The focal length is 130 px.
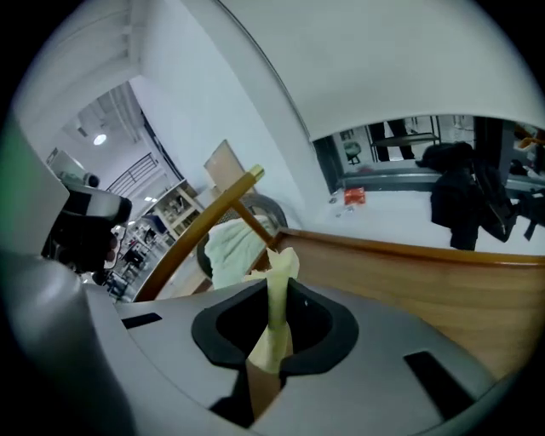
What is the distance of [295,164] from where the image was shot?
1.823ft

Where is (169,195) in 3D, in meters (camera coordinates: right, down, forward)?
(-1.294, -0.253, 1.258)

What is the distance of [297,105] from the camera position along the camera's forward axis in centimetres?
48.1

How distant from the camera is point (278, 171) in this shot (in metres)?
0.58

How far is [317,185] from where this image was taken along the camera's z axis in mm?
678

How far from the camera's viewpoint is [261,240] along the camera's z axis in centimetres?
51.6

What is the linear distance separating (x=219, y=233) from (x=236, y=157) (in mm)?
455

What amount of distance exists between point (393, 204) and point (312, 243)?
0.56 metres

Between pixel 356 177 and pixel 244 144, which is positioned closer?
pixel 244 144

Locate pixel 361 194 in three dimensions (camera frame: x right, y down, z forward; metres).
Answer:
(0.458, -0.120, 0.626)

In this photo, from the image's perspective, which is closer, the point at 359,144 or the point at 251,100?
the point at 251,100

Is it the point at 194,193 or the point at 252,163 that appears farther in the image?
the point at 194,193

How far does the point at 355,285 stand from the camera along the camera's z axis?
0.13m

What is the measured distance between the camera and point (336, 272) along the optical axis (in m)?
0.15

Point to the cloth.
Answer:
[270,333]

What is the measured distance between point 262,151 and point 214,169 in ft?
2.22

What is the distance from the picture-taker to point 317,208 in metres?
0.69

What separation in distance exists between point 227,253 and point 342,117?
779 mm
